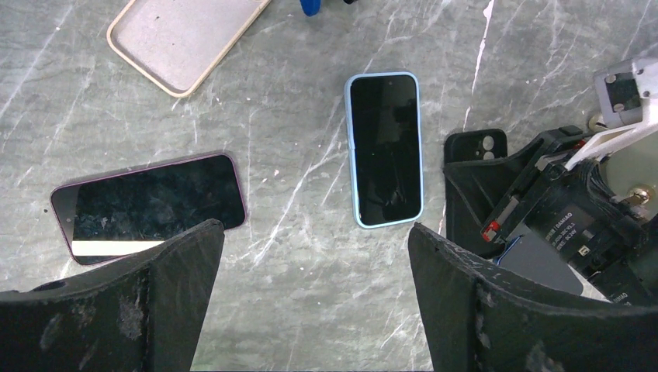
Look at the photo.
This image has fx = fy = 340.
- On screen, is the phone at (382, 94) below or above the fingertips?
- Above
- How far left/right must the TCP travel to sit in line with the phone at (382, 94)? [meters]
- Right by 0.057 m
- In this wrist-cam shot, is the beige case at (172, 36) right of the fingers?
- No
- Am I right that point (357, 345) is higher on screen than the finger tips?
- No
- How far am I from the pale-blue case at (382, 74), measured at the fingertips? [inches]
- 8.7 in
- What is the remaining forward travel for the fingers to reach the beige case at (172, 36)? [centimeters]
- 19.1 cm
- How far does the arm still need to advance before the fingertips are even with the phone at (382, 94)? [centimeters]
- 19.4 cm
